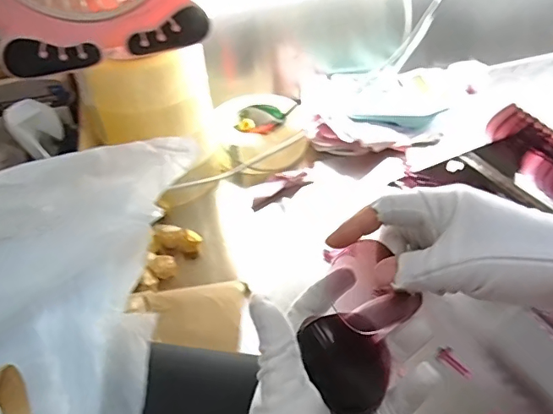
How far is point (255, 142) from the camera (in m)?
0.623
